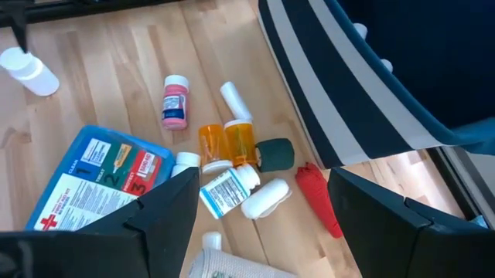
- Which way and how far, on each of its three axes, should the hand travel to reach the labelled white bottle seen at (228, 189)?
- 3.7 cm left, 13.6 cm down, 21.2 cm forward
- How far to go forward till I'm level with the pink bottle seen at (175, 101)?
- 28.4 cm
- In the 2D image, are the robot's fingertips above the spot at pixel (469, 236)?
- yes
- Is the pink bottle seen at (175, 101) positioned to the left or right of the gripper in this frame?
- left
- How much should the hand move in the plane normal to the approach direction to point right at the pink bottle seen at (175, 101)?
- 12.0 cm left, 2.5 cm down
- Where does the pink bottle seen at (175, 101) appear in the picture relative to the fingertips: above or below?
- above
